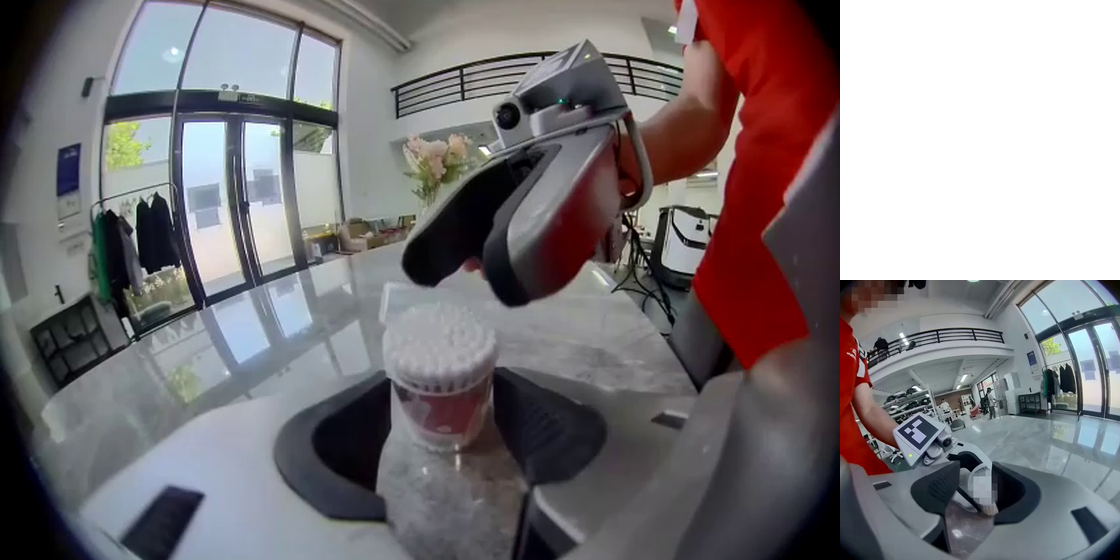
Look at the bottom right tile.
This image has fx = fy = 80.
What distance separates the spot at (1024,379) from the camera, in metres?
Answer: ~2.591 m
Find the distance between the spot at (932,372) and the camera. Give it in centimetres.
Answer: ~283.9 cm
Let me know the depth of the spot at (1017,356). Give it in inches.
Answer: ~96.4 in
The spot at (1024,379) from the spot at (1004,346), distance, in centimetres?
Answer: ~138.8 cm
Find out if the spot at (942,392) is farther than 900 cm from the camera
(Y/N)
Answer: N
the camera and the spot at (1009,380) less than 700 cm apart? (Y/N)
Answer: Y
